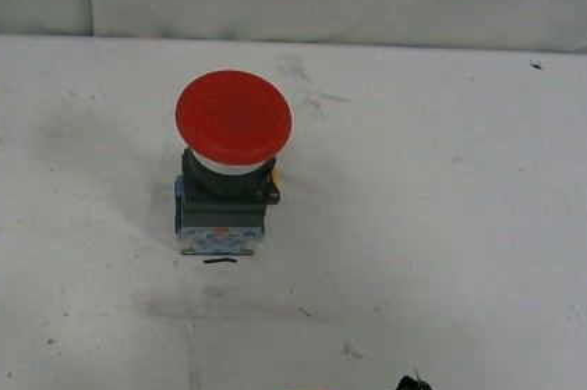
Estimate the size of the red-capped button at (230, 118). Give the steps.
True size: about 3.7 cm
Edge pixels: (176, 118), (290, 118)
Apparent size = 290 - 176 = 114 px
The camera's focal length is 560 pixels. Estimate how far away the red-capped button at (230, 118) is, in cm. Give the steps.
Distance from the camera = focal length * true size / apparent size = 560 * 3.7 / 114 = 18.2 cm
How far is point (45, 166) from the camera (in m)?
0.25
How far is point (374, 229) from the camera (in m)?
0.26
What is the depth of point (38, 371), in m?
0.21
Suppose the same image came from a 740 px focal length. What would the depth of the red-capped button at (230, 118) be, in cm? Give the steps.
Distance from the camera = focal length * true size / apparent size = 740 * 3.7 / 114 = 24.0 cm
